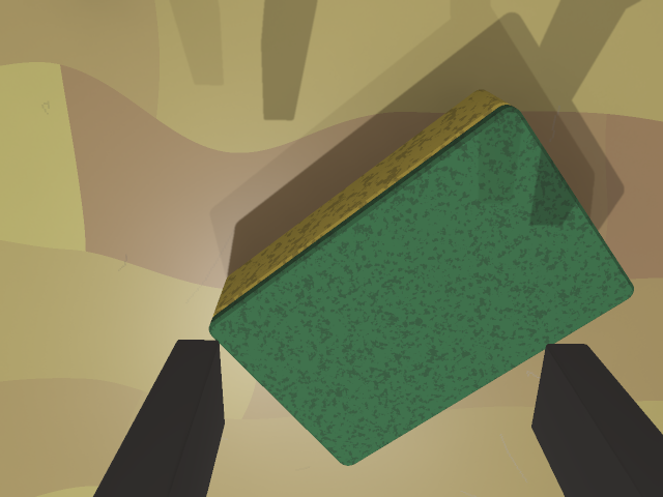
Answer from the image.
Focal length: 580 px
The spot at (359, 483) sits 24.4 cm from the camera.
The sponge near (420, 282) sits 16.8 cm from the camera.
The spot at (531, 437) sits 23.5 cm from the camera.
